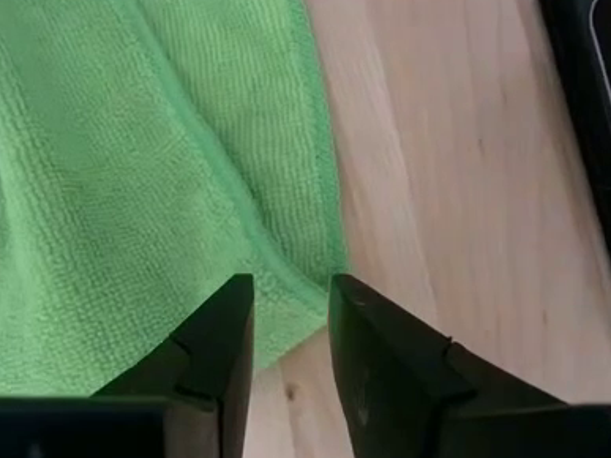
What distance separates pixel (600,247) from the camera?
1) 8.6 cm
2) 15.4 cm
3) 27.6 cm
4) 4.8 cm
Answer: 2
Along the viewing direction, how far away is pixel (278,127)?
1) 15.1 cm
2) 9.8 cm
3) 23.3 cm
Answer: 1
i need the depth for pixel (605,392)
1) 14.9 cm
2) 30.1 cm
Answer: 1
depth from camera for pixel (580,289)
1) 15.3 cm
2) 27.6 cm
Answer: 1
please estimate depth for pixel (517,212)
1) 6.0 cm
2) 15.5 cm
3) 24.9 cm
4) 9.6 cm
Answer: 2
